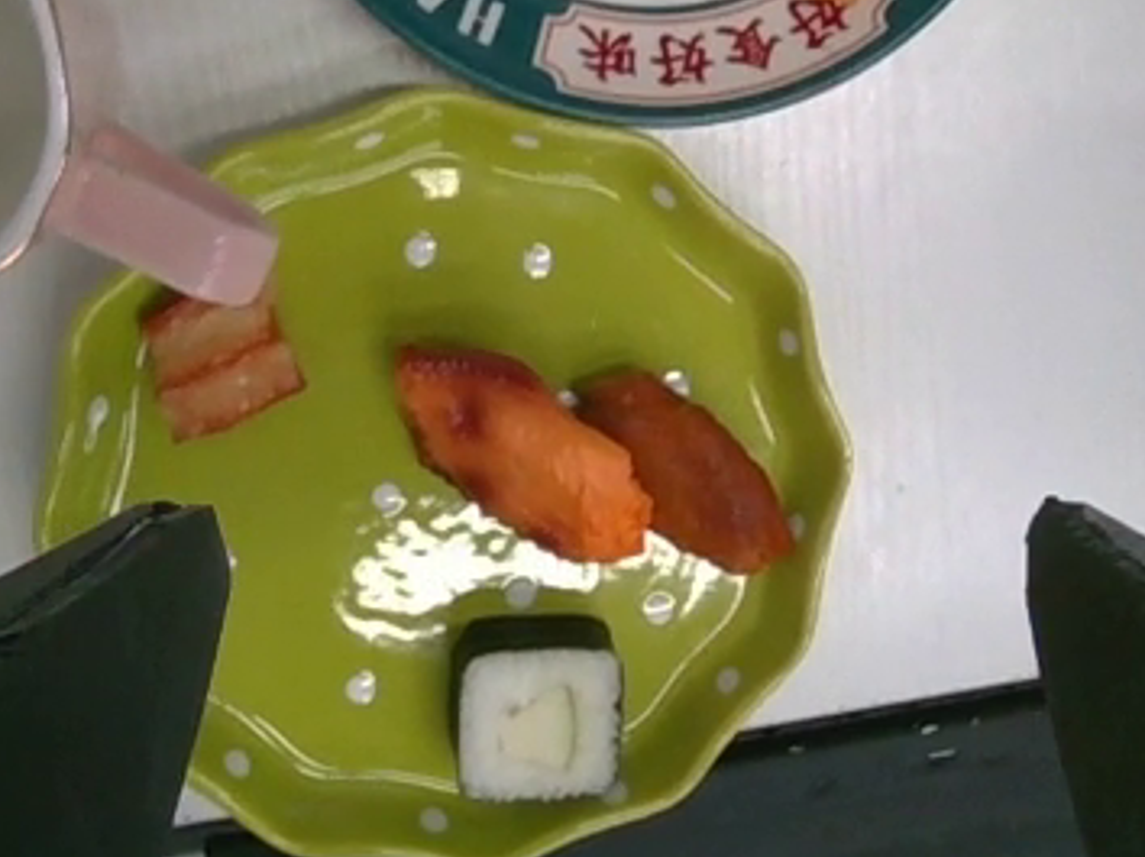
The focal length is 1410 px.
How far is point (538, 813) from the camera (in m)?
0.36
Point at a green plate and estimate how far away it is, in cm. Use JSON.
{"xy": [496, 227], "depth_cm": 34.4}
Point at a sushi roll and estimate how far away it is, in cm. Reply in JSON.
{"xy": [532, 664], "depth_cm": 34.3}
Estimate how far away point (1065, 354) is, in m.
0.39
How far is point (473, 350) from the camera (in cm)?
33.1
